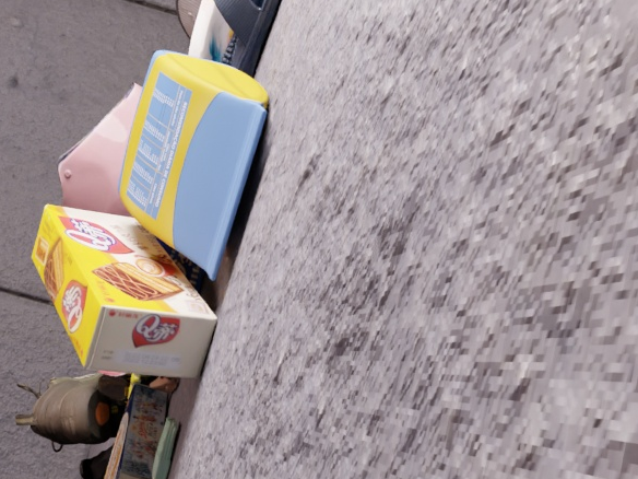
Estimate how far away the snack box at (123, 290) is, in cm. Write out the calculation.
Edge pixels: (57, 311), (214, 312)
Real size across the view ≈ 14.7 cm
Size in pixels = √((214 − 57)² + (312 − 311)²) = 157 px
Focal length ≈ 1000 px
Distance = focal length × real size / size in pixels = 1000 × 14.7 / 157 = 93.6 cm
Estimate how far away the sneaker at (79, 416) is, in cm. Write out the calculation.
Edge pixels: (15, 418), (125, 405)
Real size across the view ≈ 14.7 cm
Size in pixels = √((125 − 15)² + (418 − 405)²) = 111 px
Distance = focal length × real size / size in pixels = 1000 × 14.7 / 111 = 132.4 cm
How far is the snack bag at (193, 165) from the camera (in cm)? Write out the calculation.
Edge pixels: (227, 64), (170, 247)
Real size across the view ≈ 17.5 cm
Size in pixels = √((227 − 170)² + (247 − 64)²) = 192 px
Distance = focal length × real size / size in pixels = 1000 × 17.5 / 192 = 91.1 cm
